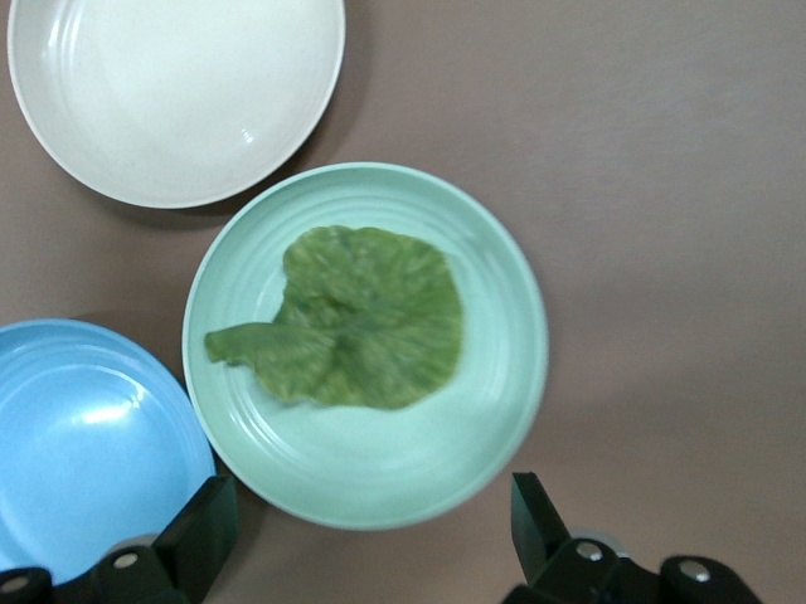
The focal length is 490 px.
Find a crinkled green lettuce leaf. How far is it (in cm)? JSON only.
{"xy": [365, 332], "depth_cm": 27.2}
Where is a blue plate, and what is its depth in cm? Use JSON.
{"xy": [105, 449], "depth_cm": 29.8}
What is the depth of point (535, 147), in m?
0.28
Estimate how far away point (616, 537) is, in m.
0.27
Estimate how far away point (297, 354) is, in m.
0.26
